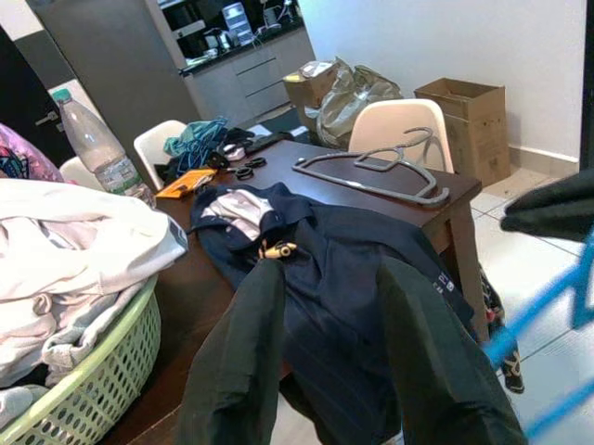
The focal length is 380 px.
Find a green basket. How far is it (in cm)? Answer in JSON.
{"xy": [75, 414], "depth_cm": 29.1}
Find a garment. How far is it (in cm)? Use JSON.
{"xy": [254, 338], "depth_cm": 7.0}
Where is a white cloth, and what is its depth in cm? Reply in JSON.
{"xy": [77, 245], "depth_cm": 34.7}
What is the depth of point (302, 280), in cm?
40.3
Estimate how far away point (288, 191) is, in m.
0.559
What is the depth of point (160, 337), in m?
0.435
